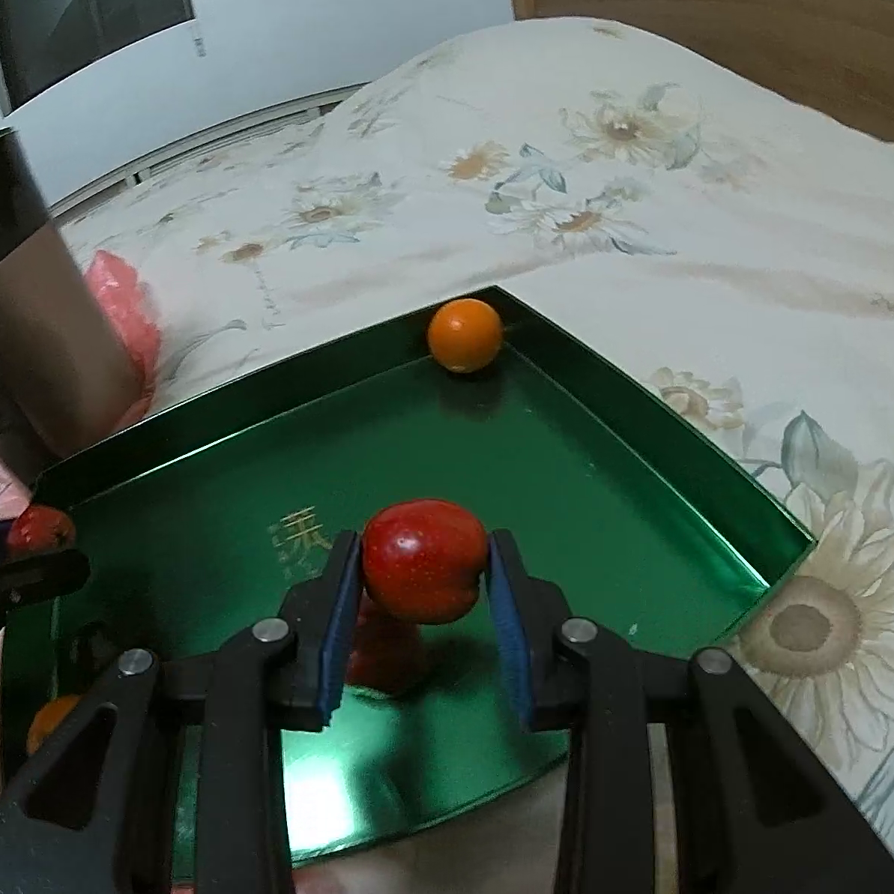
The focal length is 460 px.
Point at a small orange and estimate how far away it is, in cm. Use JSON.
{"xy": [463, 330], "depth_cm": 23.2}
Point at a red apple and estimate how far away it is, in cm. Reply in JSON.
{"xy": [421, 550], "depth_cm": 10.3}
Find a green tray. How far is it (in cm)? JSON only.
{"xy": [217, 503], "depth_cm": 20.5}
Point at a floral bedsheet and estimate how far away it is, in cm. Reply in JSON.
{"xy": [450, 181], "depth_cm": 47.6}
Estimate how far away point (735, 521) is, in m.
0.142
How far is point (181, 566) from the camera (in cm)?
17.9
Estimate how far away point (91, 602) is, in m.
0.167
